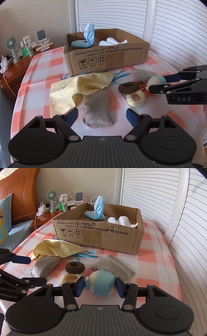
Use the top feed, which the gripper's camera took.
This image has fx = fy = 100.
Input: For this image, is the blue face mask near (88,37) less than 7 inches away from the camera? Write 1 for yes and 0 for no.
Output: 0
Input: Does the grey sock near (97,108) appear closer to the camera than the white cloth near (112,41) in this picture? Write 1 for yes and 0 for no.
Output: 1
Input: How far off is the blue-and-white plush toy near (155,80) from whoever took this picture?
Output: about 18.2 centimetres
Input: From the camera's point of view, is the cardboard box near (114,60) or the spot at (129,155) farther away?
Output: the cardboard box near (114,60)
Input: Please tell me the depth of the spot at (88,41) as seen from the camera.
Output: about 34.1 centimetres
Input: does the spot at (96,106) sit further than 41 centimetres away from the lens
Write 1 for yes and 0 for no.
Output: 0
